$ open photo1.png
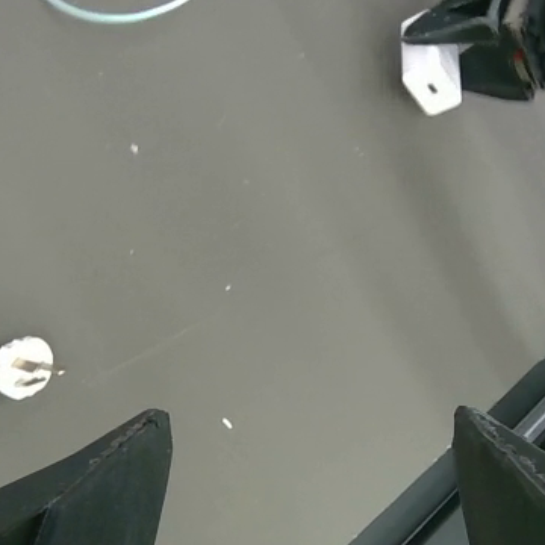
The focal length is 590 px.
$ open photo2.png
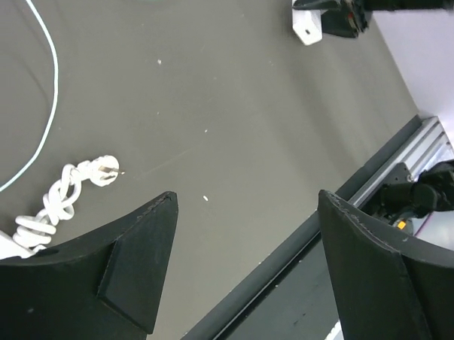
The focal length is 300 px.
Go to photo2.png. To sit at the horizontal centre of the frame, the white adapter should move left.
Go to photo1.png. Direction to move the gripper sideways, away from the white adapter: left.
